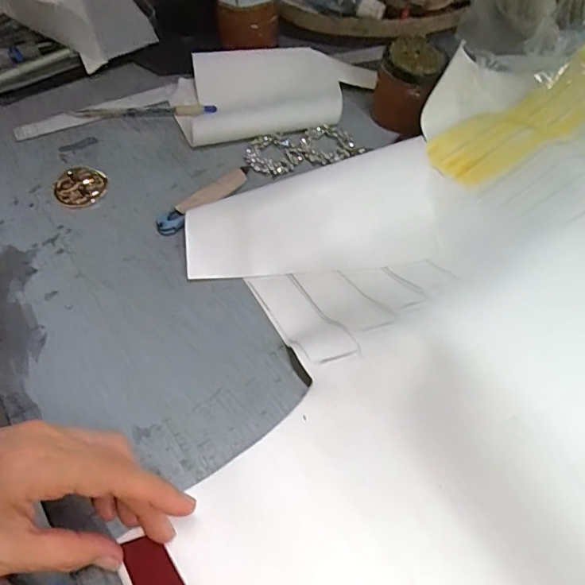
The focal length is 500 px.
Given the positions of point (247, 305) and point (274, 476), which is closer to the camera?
point (274, 476)

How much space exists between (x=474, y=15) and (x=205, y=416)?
492 millimetres

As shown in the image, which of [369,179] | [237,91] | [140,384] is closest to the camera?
[140,384]

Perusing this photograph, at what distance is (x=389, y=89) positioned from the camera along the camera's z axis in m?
0.459

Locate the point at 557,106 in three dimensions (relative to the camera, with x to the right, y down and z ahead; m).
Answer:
(0.254, -0.178, 0.476)

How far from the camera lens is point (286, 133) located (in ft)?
1.555

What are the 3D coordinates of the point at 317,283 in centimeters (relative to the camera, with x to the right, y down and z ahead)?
(2.0, -0.7, 39.0)

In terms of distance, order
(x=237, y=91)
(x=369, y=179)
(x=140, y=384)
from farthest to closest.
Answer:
(x=237, y=91) > (x=369, y=179) > (x=140, y=384)

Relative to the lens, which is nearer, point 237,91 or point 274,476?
point 274,476

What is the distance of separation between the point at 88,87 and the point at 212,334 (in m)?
0.325

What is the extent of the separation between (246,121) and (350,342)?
25.2cm

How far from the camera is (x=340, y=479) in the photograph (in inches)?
12.36

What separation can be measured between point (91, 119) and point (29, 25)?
16.0 centimetres

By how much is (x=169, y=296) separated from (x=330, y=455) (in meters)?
0.171

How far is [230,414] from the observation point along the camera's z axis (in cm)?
33.8

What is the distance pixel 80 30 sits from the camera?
531 mm

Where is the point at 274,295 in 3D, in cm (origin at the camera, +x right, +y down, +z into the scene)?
(-1.4, 0.2, 38.9)

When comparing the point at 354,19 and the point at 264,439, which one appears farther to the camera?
the point at 354,19

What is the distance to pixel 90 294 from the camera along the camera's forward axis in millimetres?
388

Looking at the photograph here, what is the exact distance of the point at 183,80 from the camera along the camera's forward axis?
50.7cm

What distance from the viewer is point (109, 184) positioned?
450mm

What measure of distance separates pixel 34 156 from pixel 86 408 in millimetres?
258

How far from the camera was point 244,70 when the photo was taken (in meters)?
0.506
